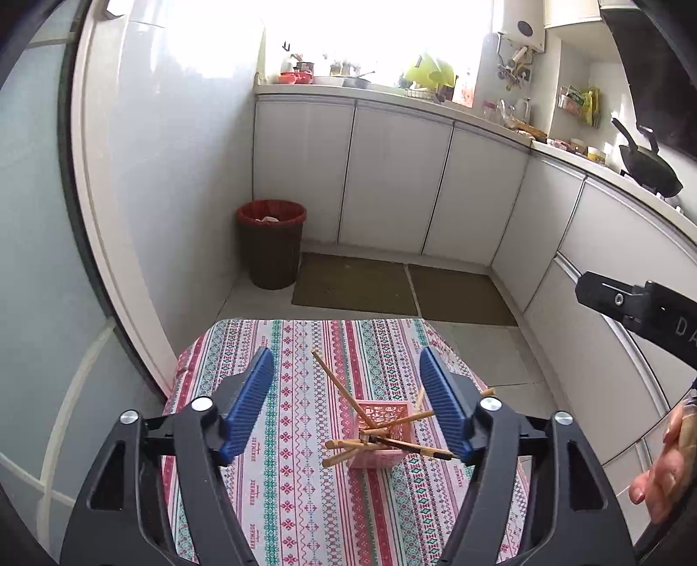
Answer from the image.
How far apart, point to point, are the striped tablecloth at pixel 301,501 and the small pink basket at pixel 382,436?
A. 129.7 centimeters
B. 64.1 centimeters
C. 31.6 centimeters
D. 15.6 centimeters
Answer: D
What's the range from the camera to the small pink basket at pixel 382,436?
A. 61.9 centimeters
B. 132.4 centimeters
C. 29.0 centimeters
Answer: C
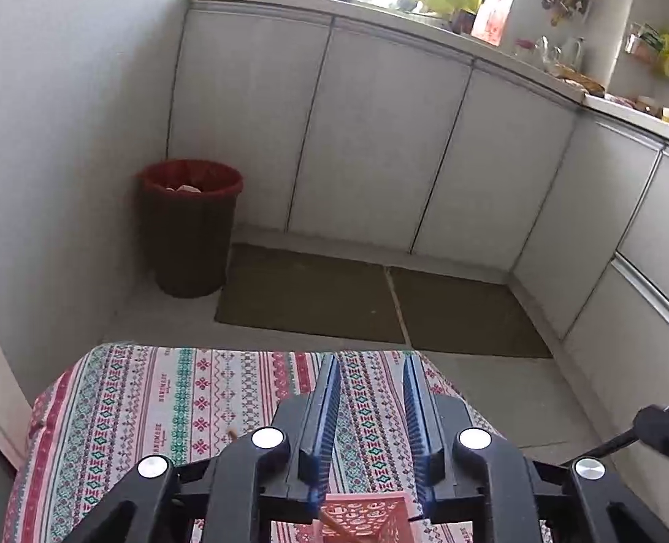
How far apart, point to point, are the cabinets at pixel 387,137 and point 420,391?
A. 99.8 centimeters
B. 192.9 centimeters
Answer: A
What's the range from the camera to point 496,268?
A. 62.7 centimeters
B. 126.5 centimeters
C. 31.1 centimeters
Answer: B
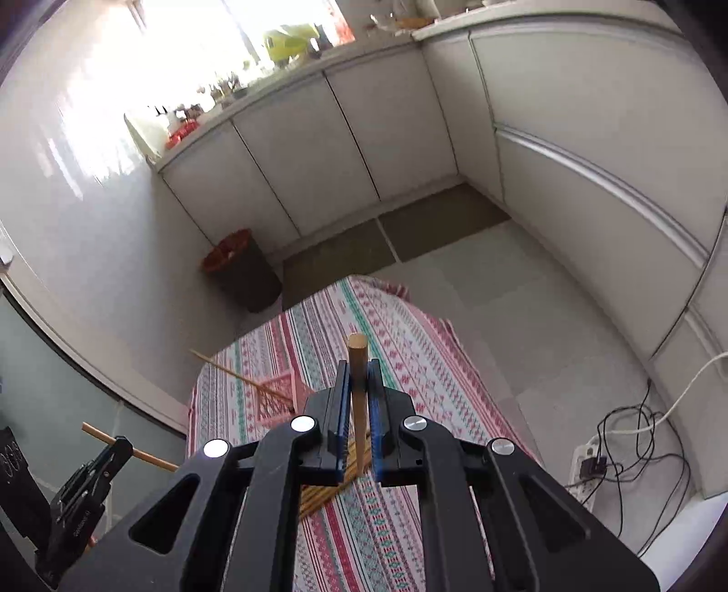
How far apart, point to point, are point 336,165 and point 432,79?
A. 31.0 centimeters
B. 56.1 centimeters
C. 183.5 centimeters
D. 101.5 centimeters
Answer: B
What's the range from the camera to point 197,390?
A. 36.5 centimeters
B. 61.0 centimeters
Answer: B
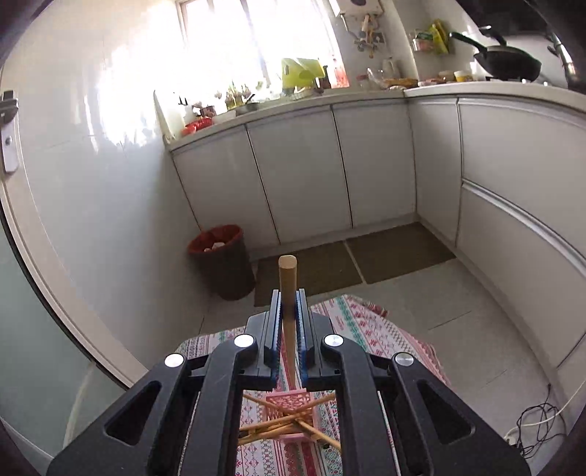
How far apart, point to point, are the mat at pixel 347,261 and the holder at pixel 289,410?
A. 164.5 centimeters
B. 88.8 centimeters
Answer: B
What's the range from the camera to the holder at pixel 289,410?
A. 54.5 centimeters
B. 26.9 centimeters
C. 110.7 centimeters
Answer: B
